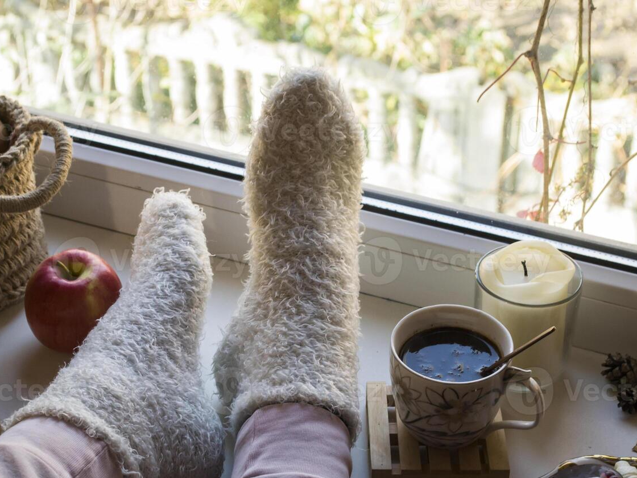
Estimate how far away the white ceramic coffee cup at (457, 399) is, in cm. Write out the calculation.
Edges: (391, 389), (541, 389)
Real size: about 11.1 cm
Size in pixels = 541 - 391 = 150 px
Focal length: about 760 px
Distance from the camera = focal length * real size / size in pixels = 760 * 11.1 / 150 = 56.2 cm
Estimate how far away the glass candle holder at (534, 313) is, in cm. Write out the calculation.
Edges: (541, 242), (541, 385)
Real size: about 11.9 cm
Size in pixels = 385 - 242 = 143 px
Distance from the camera = focal length * real size / size in pixels = 760 * 11.9 / 143 = 63.2 cm
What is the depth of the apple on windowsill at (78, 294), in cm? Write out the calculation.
Edges: (99, 256), (34, 336)
Real size: about 9.5 cm
Size in pixels = sqrt((99 - 34)^2 + (336 - 256)^2) = 103 px
Distance from the camera = focal length * real size / size in pixels = 760 * 9.5 / 103 = 70.1 cm
